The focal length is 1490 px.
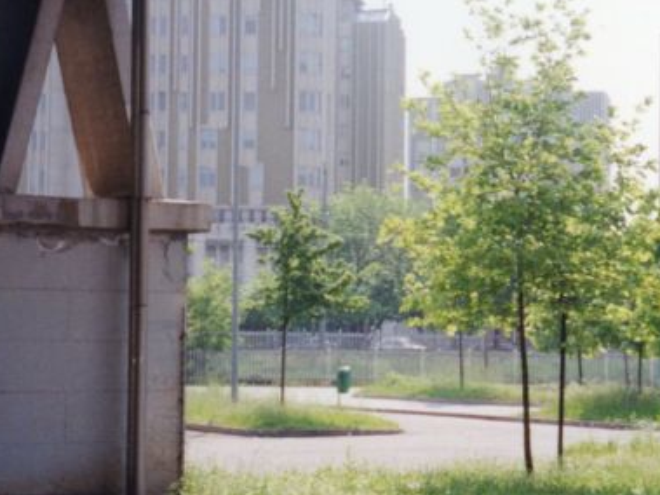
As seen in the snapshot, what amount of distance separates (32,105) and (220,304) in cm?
3917

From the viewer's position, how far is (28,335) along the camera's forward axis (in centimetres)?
1480

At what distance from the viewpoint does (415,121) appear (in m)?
19.5

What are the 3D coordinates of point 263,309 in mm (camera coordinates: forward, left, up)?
(45032, 1994, -1859)

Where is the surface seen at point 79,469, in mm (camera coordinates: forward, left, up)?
(14999, 2511, -2221)

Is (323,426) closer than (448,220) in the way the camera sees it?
No

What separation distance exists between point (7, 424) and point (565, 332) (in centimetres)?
870

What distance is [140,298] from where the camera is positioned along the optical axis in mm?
15123

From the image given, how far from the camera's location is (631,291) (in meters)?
19.6

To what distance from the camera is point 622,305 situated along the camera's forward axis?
20.4 m

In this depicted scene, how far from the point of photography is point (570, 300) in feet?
63.7

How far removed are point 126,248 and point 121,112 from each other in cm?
158

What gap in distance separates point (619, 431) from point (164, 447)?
2065 cm

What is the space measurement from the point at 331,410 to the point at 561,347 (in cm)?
1465

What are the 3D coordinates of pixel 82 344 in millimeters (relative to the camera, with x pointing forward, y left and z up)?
(15116, 2502, -977)

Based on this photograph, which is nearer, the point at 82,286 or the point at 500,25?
the point at 82,286

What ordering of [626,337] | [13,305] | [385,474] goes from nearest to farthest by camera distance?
[13,305] < [385,474] < [626,337]

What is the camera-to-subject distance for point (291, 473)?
56.8 ft

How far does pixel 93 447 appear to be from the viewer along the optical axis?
15.1 metres

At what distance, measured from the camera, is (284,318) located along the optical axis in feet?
135

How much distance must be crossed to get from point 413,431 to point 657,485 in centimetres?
1509

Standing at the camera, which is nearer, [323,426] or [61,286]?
[61,286]

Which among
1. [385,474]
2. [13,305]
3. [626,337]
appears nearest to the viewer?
[13,305]
